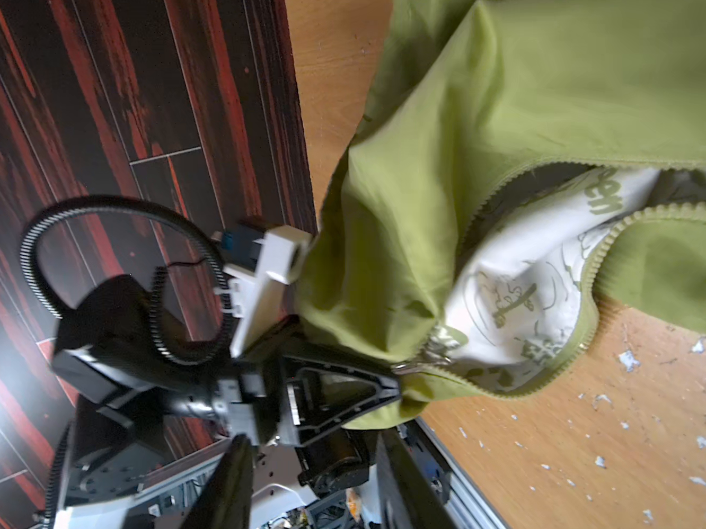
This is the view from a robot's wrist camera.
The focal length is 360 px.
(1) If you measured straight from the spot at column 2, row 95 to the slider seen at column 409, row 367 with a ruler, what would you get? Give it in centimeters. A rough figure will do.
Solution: 59 centimetres
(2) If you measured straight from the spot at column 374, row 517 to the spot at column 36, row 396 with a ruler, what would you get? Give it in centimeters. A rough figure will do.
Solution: 76 centimetres
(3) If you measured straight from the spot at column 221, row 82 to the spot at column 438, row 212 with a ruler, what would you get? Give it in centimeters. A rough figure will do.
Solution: 50 centimetres
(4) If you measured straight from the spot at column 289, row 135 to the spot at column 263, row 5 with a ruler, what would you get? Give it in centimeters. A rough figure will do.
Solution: 19 centimetres
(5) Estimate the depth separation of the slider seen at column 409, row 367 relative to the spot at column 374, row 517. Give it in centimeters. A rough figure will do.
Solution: 16 centimetres
